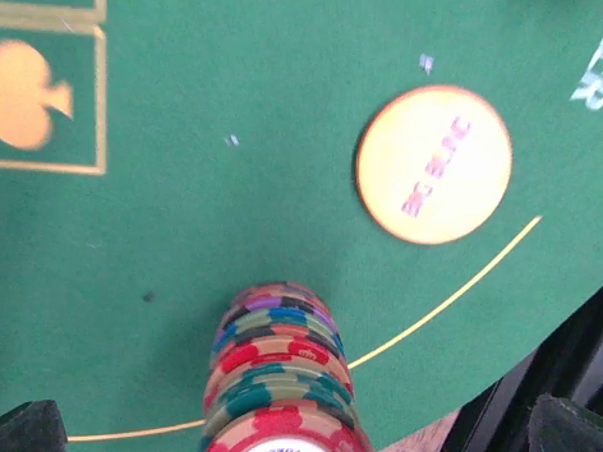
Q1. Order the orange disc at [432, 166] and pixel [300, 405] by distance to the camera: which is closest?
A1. Pixel [300, 405], by the look of it.

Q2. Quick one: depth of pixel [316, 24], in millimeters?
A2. The camera is 152 millimeters from pixel [316, 24].

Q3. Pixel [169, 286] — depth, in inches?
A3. Somewhere near 6.5 inches.

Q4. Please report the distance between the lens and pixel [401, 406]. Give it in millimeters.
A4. Depth: 178 millimeters.

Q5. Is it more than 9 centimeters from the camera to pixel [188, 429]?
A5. Yes.

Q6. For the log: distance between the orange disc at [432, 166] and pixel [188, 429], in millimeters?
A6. Around 124 millimeters.

